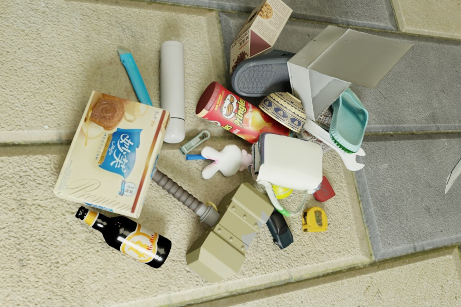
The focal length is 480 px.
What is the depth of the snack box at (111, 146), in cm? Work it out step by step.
Opposite edges: (129, 100), (95, 207)
Real span across the line of sight: about 21.0 cm
Span in the image = sqrt((129 - 95)^2 + (207 - 100)^2) = 112 px
Distance from the camera = focal length * real span / span in the image = 480 * 21.0 / 112 = 90.0 cm
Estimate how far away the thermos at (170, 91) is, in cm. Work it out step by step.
Opposite edges: (171, 40), (173, 143)
Real span across the line of sight: about 22.2 cm
Span in the image = sqrt((173 - 171)^2 + (143 - 40)^2) = 103 px
Distance from the camera = focal length * real span / span in the image = 480 * 22.2 / 103 = 103.5 cm
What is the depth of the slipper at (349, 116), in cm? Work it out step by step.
Opposite edges: (352, 90), (346, 152)
Real span across the line of sight: about 15.7 cm
Span in the image = sqrt((352 - 346)^2 + (152 - 90)^2) = 62 px
Distance from the camera = focal length * real span / span in the image = 480 * 15.7 / 62 = 121.5 cm
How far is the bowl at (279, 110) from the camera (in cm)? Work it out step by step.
Opposite edges: (264, 97), (304, 124)
Real span across the line of sight: about 10.9 cm
Span in the image = sqrt((304 - 264)^2 + (124 - 97)^2) = 48 px
Distance from the camera = focal length * real span / span in the image = 480 * 10.9 / 48 = 109.0 cm
